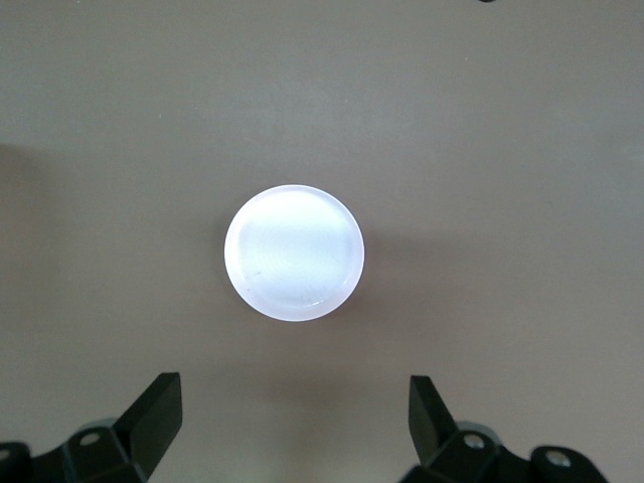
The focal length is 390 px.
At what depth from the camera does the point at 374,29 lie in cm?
48.3

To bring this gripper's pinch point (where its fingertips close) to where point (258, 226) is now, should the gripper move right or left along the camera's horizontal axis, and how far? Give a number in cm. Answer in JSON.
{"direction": "left", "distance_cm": 7.8}

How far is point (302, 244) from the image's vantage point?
0.53 m

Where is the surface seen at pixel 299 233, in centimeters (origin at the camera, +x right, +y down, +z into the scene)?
(-3.4, -1.2, 52.7)

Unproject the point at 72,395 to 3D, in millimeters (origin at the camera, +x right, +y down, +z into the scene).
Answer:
(-372, 226, 571)

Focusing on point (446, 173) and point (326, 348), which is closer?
point (446, 173)

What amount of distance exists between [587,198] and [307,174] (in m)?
0.38

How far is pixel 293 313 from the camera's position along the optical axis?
21.10 inches

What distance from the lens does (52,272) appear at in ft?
1.76

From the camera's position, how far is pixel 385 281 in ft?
1.77

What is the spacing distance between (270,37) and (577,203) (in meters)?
0.46

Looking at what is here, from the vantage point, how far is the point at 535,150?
0.51m

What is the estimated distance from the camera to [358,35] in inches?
19.06

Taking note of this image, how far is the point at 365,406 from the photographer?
573 millimetres

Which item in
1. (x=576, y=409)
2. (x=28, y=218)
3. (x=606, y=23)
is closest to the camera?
(x=606, y=23)

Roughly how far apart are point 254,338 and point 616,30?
24.38 inches

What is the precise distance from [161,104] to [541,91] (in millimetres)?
490

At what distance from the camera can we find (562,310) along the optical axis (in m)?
0.55

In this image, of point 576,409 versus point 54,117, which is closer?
point 54,117

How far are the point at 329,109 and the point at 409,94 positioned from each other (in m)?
0.10

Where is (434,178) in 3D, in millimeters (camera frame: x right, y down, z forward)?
(145, -85, 516)

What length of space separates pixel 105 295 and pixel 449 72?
0.55 meters

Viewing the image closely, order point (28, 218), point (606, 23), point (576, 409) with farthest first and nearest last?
point (576, 409), point (28, 218), point (606, 23)

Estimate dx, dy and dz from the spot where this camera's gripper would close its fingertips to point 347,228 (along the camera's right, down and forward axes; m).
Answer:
(0.042, -0.079, 0.358)

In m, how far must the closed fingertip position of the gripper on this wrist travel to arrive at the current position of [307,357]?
0.41

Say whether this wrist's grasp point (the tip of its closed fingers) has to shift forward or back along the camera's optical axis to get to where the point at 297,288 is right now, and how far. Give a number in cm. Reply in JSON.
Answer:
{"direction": "forward", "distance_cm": 37.5}

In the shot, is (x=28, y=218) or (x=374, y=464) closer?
(x=28, y=218)
